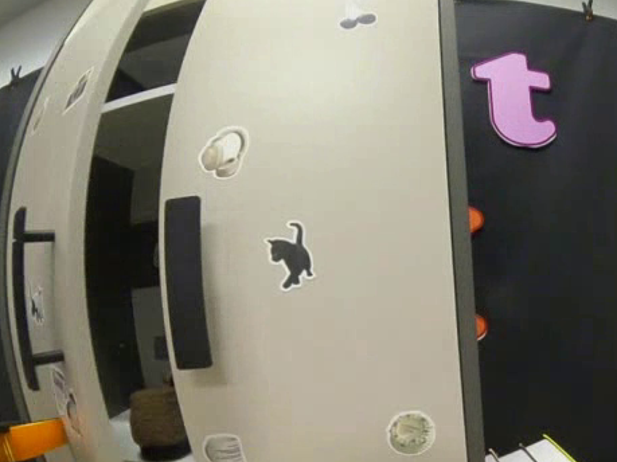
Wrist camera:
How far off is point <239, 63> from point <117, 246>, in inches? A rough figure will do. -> Going straight from point <117, 246> to point <239, 63> covers 17 in.
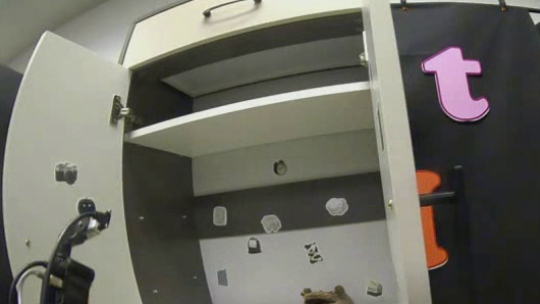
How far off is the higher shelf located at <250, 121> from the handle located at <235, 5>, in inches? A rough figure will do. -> Going straight from the handle located at <235, 5> to the higher shelf located at <250, 121> covers 11 in.
